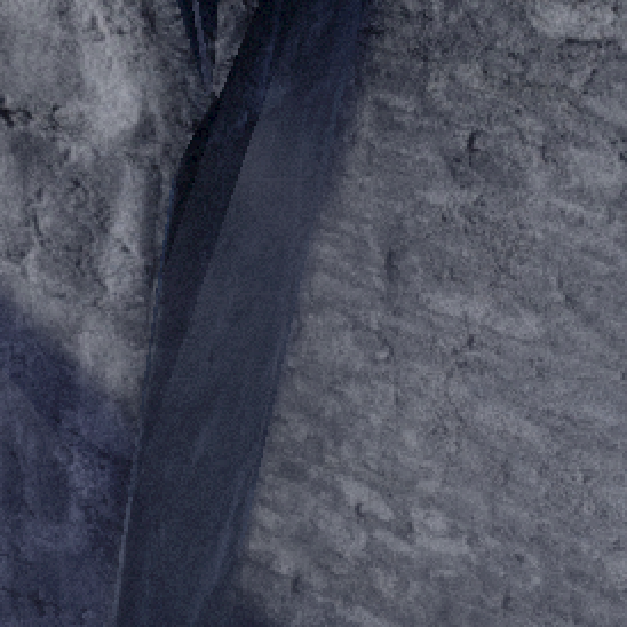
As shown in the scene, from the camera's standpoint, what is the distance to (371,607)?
336 cm

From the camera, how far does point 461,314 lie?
8.63 ft

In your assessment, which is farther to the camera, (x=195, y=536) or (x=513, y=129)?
(x=195, y=536)

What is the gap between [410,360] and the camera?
2.79 meters

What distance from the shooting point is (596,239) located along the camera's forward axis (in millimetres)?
2350

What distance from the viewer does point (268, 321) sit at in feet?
8.38

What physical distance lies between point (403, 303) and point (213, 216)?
1148 millimetres

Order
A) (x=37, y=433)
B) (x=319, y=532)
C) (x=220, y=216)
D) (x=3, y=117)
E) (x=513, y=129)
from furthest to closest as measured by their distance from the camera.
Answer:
(x=319, y=532), (x=513, y=129), (x=37, y=433), (x=220, y=216), (x=3, y=117)

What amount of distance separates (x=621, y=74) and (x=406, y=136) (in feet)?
2.20

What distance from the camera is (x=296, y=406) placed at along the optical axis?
121 inches

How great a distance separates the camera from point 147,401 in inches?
68.4

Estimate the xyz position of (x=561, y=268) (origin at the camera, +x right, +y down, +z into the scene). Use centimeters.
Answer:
(80, -16, 243)

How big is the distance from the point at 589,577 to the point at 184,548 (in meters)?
1.50

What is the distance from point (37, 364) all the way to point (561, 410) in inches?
69.8

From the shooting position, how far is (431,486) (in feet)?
9.86

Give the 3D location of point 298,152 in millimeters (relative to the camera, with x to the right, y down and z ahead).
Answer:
(-48, -497, 2165)

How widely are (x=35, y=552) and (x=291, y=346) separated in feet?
4.00

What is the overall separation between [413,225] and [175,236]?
1202 mm

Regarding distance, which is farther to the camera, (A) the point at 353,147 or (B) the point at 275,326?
(B) the point at 275,326

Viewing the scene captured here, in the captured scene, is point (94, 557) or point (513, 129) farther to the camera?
point (513, 129)

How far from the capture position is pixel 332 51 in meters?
2.12

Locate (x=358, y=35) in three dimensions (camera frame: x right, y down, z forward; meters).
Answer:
(0.15, -0.92, 2.30)

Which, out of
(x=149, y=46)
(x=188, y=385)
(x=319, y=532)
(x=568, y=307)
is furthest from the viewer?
(x=319, y=532)
